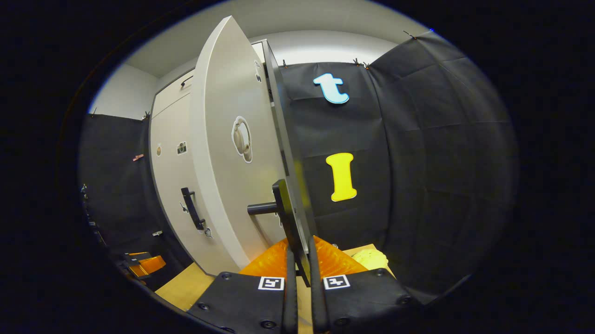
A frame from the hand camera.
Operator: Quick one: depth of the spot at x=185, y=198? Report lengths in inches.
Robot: Around 8.8 inches.
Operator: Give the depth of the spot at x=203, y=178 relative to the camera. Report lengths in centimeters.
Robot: Around 7.5 centimeters.
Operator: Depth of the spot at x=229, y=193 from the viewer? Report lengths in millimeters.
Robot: Around 87 millimeters.
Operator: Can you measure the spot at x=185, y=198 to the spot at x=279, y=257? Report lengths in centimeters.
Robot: Around 24.2 centimeters.
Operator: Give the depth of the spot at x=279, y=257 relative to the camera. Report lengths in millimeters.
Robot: Around 92 millimeters.
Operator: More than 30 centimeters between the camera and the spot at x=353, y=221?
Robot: Yes.
